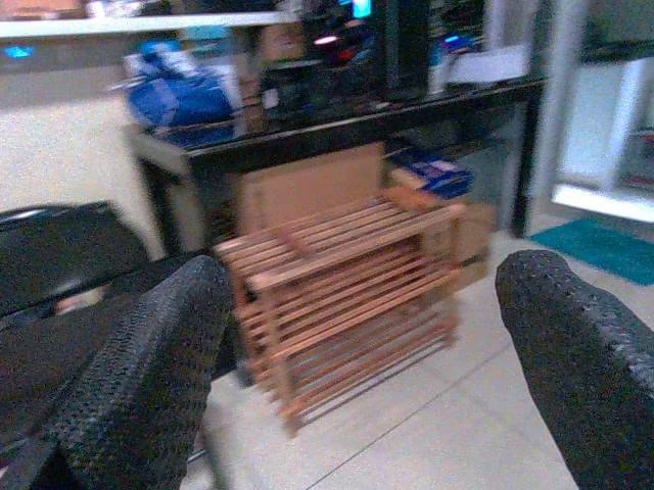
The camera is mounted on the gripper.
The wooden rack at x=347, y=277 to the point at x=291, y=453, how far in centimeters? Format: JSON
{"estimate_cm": 44.8}

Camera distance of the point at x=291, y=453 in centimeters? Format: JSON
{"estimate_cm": 93.4}

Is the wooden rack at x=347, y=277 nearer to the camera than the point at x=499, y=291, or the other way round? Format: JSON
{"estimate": "point at x=499, y=291"}

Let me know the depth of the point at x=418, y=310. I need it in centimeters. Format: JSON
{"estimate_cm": 128.4}

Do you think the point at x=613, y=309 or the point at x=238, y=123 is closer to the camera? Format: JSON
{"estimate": "point at x=613, y=309"}

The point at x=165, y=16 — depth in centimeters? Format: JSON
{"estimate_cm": 124.6}

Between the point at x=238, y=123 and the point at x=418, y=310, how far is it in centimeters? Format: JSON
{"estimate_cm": 76.1}

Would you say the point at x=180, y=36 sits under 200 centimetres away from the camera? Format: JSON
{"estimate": true}

